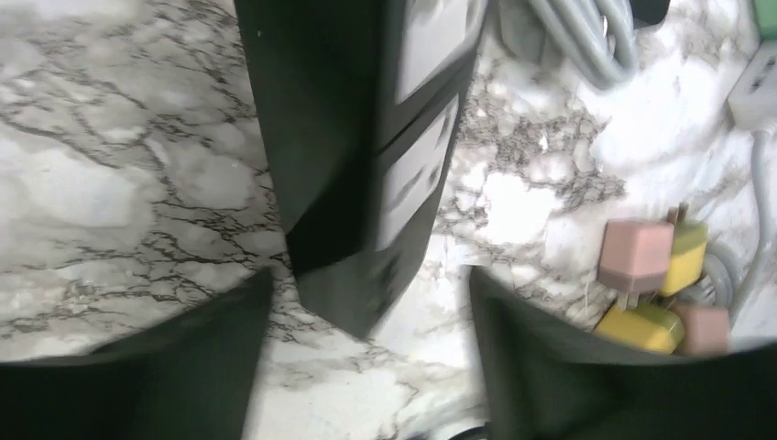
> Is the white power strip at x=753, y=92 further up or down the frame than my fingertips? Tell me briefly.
In the frame, the white power strip at x=753, y=92 appears further up.
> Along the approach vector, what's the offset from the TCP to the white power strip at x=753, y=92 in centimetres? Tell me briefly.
About 17.9 cm, forward only.
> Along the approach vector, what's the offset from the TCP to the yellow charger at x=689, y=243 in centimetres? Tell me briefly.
About 8.4 cm, forward only.
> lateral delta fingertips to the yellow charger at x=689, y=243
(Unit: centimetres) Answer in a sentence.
It's 21.7 cm right.
